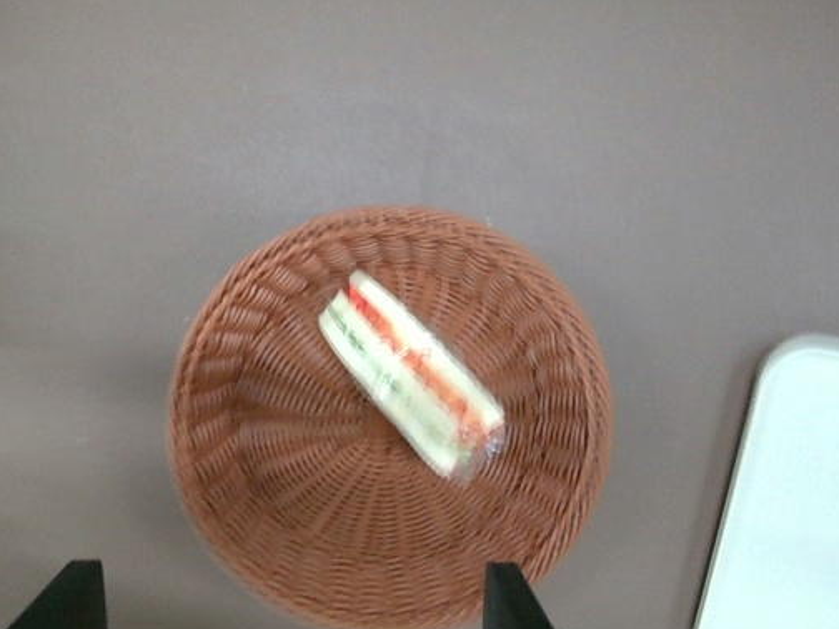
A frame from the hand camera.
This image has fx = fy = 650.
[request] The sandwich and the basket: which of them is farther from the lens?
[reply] Probably the basket.
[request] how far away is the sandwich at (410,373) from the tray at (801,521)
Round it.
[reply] Roughly 34 cm.
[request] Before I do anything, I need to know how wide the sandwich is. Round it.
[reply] Something like 5 cm.
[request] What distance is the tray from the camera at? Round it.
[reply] Roughly 48 cm.
